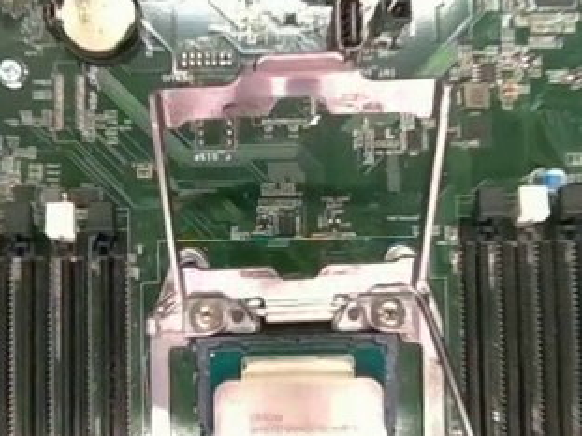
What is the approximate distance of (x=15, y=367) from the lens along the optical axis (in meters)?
0.190

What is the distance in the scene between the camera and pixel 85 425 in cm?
18.9

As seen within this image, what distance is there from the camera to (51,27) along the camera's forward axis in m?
0.189

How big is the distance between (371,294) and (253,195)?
4.0cm

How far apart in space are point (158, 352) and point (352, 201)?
6.4cm

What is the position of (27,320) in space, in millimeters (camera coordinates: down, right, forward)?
(26, -68, 189)

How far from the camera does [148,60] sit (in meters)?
0.195

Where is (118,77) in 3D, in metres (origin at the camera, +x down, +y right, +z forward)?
(-0.037, -0.046, 0.195)

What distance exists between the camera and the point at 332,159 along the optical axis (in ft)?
0.647

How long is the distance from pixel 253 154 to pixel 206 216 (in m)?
0.020

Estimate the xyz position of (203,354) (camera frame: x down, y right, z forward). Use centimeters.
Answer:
(3.4, -2.2, 18.8)

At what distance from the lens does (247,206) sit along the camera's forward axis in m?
0.195

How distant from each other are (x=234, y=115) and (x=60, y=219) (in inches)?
2.03

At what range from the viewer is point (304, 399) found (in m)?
0.187

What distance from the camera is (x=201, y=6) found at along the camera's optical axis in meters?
0.197

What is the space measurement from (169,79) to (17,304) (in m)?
0.070

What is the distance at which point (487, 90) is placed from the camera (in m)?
0.197

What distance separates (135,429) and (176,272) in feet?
0.137
